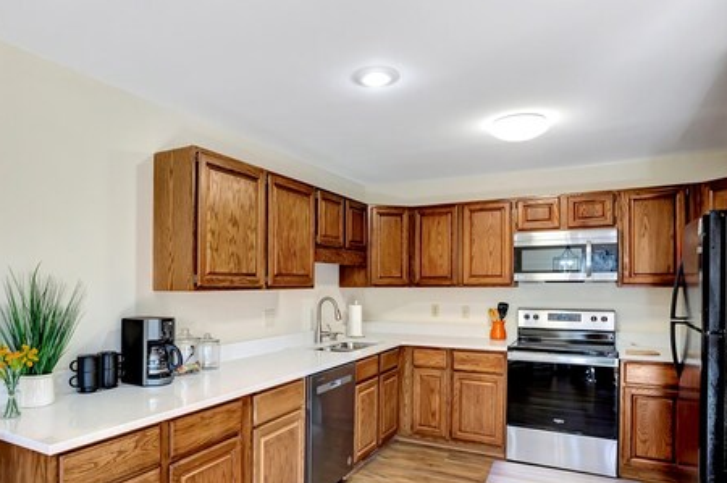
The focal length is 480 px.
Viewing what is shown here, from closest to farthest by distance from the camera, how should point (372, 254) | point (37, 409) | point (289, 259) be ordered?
point (37, 409) → point (289, 259) → point (372, 254)

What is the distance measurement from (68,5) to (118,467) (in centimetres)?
171

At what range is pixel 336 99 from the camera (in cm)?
271

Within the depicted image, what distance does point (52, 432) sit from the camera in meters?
1.51

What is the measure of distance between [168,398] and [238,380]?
1.46 ft

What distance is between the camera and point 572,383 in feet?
11.6

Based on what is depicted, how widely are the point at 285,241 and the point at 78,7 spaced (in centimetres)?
170

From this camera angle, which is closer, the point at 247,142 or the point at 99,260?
the point at 99,260

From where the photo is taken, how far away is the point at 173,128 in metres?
2.77

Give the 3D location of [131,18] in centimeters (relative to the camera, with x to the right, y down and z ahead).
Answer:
(-90, -86, 185)

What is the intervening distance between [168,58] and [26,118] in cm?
67

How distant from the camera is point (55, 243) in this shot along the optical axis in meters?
2.11

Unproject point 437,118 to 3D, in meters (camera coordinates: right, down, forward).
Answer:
(0.44, -0.75, 3.07)

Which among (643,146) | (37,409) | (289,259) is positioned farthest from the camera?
(643,146)

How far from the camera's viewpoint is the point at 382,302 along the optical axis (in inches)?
194

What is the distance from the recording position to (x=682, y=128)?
3.31 m

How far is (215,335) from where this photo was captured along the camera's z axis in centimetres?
296

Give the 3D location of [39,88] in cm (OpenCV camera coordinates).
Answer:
(-146, -69, 210)

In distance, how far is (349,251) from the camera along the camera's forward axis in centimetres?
405

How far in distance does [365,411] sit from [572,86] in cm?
245

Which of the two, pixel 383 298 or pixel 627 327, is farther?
pixel 383 298

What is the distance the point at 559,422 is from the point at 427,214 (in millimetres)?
2013

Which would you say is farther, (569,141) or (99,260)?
(569,141)
